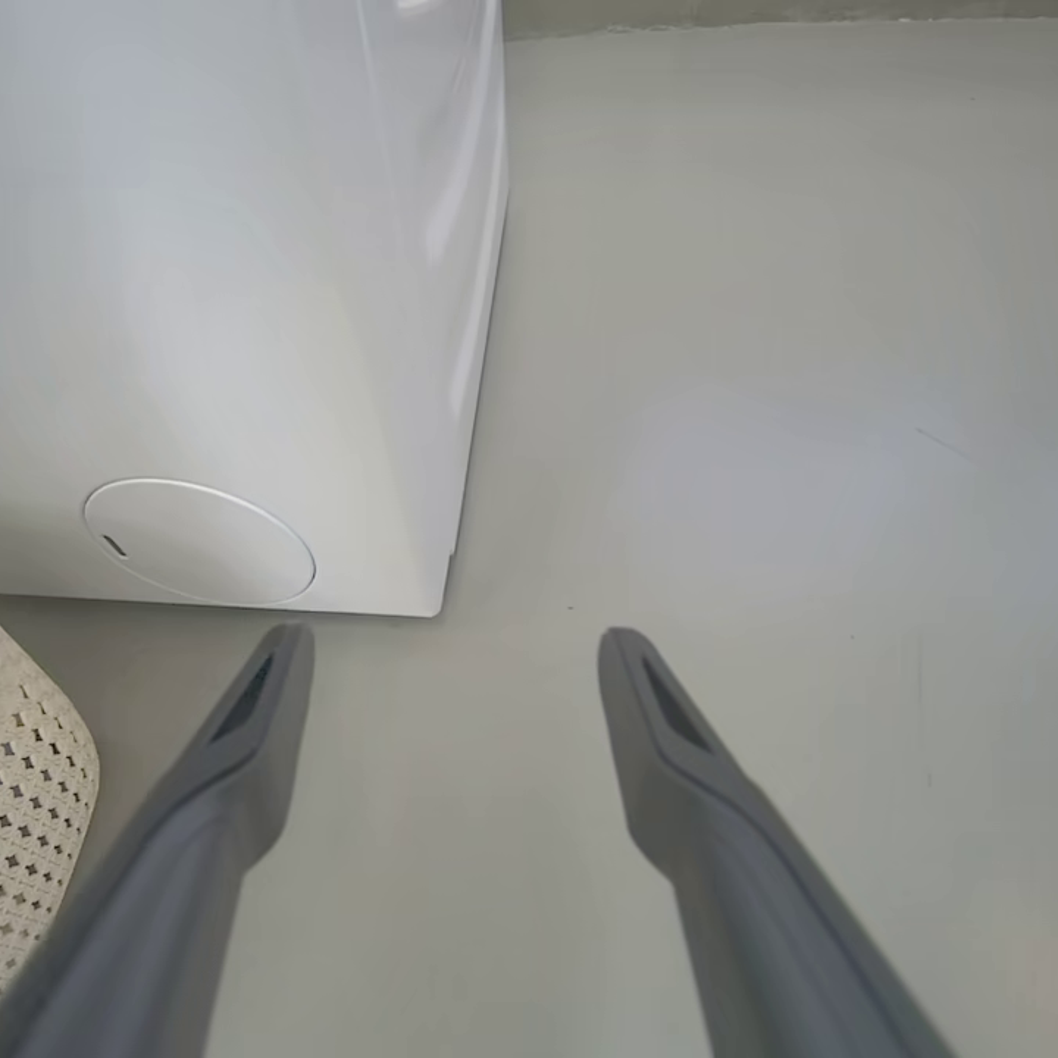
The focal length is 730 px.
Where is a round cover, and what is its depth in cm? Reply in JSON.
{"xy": [197, 541], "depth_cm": 31.9}
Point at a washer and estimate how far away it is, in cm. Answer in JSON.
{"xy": [80, 293], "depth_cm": 20.8}
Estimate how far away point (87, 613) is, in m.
0.402
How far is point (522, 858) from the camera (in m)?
0.308
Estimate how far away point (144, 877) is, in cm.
5.9
